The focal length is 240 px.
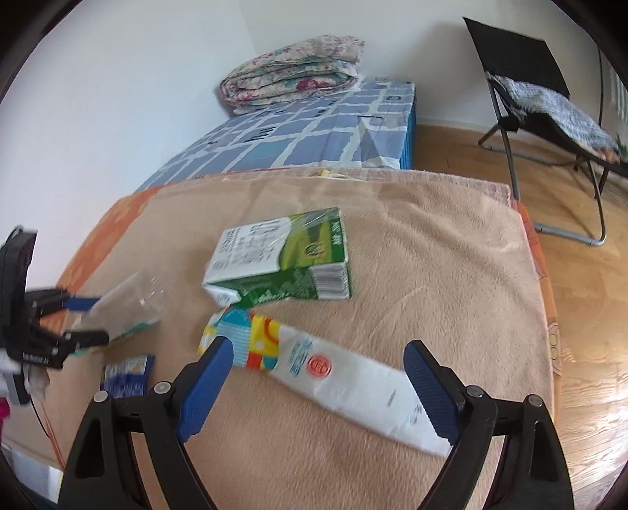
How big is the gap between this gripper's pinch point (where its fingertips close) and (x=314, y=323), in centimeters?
4.2

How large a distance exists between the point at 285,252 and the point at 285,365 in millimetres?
75

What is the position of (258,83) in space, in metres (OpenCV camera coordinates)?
(-0.291, -0.951, 0.910)

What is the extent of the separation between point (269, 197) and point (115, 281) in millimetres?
273

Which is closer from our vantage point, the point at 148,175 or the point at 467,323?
the point at 467,323

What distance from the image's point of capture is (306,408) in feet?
0.444

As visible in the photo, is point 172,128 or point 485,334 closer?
point 485,334

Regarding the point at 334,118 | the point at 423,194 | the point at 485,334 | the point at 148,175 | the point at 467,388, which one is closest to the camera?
the point at 467,388

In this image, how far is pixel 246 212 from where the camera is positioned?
280 mm

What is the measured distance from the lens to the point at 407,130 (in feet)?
1.498

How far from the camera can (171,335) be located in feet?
0.631

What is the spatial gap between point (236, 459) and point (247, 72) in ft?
4.481

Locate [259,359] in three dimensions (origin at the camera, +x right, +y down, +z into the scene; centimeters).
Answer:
(-3.9, 6.0, 15.6)

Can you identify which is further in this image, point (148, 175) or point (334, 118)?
point (148, 175)

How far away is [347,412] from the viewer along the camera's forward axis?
4.75 inches

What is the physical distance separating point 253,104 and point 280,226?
1.210 meters

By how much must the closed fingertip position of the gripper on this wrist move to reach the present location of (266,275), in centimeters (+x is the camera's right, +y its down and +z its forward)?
(-3.4, -3.5, 2.8)

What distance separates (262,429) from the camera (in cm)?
13.1

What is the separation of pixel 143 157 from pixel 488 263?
3.830 feet

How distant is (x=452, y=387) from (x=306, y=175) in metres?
0.294

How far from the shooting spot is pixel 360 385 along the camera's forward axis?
124 mm

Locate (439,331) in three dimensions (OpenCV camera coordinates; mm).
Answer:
(83, 40, 146)

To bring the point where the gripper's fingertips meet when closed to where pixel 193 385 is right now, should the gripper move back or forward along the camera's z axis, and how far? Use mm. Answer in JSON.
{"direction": "back", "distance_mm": 58}

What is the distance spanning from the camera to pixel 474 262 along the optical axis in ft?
0.558

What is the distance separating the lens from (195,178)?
529 millimetres

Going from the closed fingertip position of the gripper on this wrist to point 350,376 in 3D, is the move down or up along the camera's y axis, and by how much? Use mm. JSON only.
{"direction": "down", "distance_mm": 23}

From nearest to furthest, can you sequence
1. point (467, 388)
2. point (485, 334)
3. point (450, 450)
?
point (467, 388), point (450, 450), point (485, 334)
